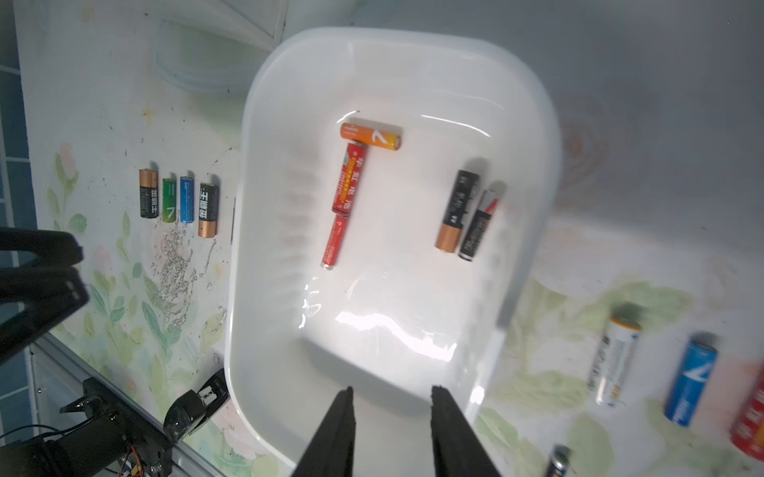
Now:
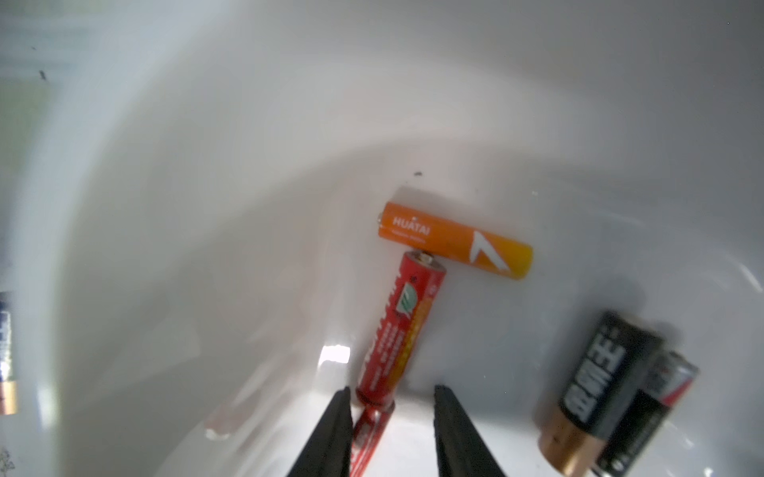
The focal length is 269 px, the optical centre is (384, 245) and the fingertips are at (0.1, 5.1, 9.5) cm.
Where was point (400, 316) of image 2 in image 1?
[344, 166]
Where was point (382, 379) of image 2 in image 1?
[340, 199]
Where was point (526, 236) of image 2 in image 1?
[397, 131]
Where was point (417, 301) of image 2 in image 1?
[349, 159]
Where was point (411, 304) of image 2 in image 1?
[347, 160]
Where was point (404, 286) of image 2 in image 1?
[345, 152]
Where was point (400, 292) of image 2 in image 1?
[344, 156]
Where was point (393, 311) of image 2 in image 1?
[341, 164]
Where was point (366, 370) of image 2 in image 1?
[334, 197]
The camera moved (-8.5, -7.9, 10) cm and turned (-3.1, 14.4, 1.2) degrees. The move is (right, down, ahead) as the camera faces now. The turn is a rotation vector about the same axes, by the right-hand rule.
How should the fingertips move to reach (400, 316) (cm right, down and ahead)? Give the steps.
Same point in image 1: (344, 166)
Lens distortion: small, but non-square pixels can throw off triangulation
Depth: about 8.4 cm
Right of the camera = (x - centre x) * depth / focal length = (400 - 384) * 8.4 / 269 = 0.5 cm
Down from the camera = (y - centre y) * depth / focal length = (316 - 245) * 8.4 / 269 = 2.2 cm
From the fingertips = (right, down, depth) - fingertips = (0.5, 2.2, 8.4) - (0.1, 5.1, 9.5) = (0.4, -2.9, -1.1) cm
Between the fingers? no
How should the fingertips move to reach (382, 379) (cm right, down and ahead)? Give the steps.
Same point in image 1: (340, 199)
Lens distortion: small, but non-square pixels can throw off triangulation
Depth: about 8.9 cm
Right of the camera: about -0.1 cm
Down from the camera: about 4.1 cm
From the fingertips = (right, down, depth) - fingertips = (-0.1, 4.1, 8.9) - (0.1, 5.1, 9.5) = (-0.2, -1.0, -0.6) cm
Between the fingers? maybe
